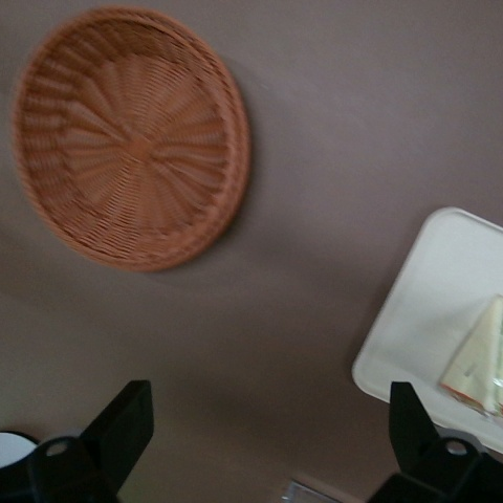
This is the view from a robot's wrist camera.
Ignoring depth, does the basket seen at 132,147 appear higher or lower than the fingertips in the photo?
higher
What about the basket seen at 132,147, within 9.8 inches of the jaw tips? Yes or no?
no
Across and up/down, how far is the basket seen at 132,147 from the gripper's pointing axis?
7.9 inches left and 5.1 inches up
